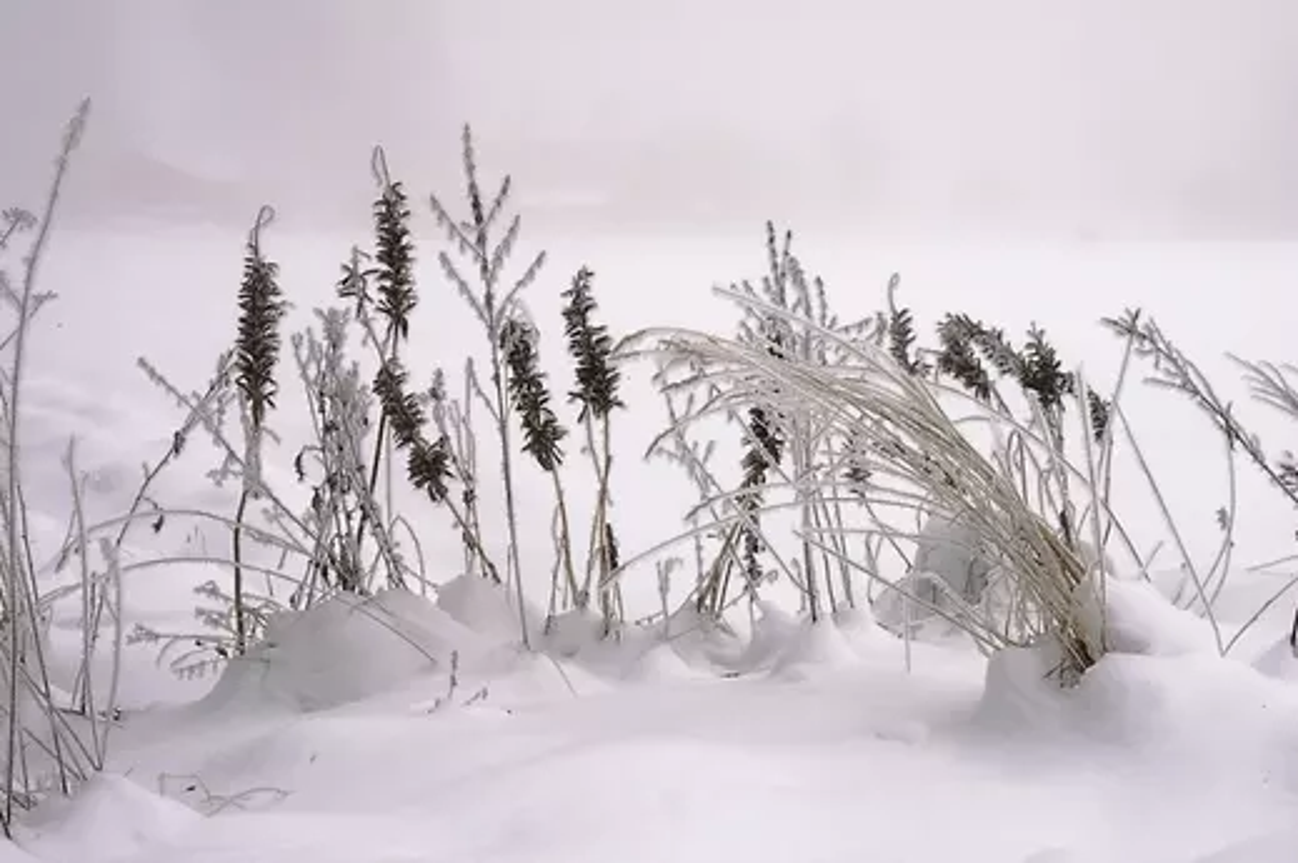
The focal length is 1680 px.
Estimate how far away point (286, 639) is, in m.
2.38
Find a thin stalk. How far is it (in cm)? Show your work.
Position in the image: (238, 576)
Opposite edges: (238, 654), (243, 489)
Span in the image = sqrt((243 - 238)^2 + (654 - 489)^2) = 165 px
Actual span: about 25.0 cm
Distance from the camera = focal length * actual span / span in the image = 1680 * 25.0 / 165 = 254.5 cm
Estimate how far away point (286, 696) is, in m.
2.30
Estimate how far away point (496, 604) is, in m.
2.53
